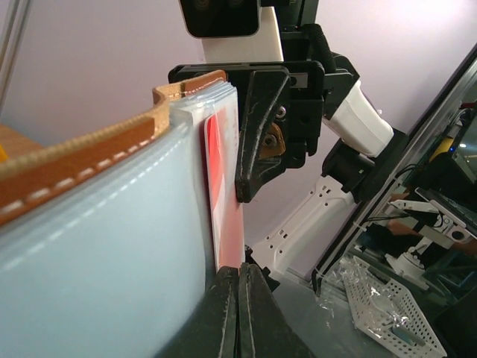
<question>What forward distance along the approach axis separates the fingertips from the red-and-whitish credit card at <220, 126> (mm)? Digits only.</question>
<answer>27</answer>
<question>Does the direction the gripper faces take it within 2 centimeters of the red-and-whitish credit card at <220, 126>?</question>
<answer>no</answer>
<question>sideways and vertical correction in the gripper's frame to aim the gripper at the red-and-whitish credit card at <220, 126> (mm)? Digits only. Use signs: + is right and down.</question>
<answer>-6, -44</answer>
